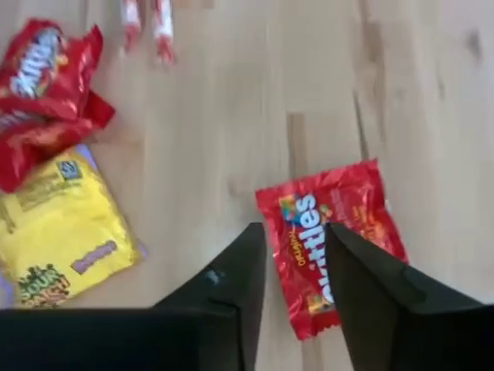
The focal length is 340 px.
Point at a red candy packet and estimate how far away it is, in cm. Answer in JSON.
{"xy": [338, 196], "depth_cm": 18.8}
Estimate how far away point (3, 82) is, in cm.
19.0
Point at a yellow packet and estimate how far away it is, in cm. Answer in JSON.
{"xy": [47, 232], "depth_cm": 17.2}
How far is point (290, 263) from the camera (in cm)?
18.0
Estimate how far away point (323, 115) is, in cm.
20.8
